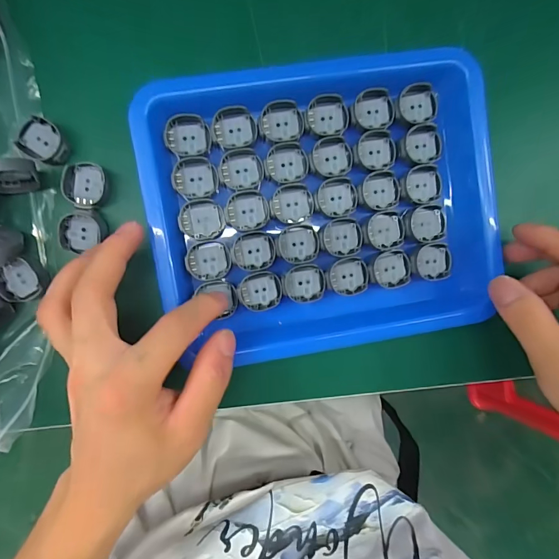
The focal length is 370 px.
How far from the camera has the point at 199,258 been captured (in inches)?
9.57

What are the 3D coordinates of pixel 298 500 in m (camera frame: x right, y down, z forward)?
(0.013, 0.154, 0.260)

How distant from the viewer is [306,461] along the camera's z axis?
33.0 centimetres

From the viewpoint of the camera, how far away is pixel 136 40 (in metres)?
0.25

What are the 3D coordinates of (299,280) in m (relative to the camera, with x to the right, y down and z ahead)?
(0.013, 0.001, 0.251)

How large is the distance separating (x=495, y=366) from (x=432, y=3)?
1.074ft

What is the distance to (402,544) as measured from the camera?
23.8 centimetres

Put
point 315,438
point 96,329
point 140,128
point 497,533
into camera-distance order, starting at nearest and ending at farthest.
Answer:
point 96,329
point 140,128
point 315,438
point 497,533

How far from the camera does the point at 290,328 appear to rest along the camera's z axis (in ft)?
0.83

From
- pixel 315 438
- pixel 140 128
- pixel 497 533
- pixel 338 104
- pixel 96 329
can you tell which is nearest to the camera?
pixel 96 329

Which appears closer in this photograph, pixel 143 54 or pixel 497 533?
pixel 143 54

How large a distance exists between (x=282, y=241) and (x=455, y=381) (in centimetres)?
16.4

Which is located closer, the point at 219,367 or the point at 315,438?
the point at 219,367

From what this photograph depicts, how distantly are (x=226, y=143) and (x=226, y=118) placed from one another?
15 millimetres

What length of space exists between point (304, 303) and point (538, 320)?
137mm

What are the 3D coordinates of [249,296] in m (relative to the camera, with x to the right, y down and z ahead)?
(-0.020, 0.011, 0.248)

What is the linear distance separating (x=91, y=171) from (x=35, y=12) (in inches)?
3.74

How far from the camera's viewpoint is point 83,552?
202 millimetres

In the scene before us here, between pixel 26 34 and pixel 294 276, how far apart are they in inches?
8.62

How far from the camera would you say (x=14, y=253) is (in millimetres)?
225

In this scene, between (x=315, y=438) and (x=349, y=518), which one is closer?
(x=349, y=518)

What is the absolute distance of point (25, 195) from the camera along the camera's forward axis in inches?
9.42

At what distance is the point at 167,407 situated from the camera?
200 mm
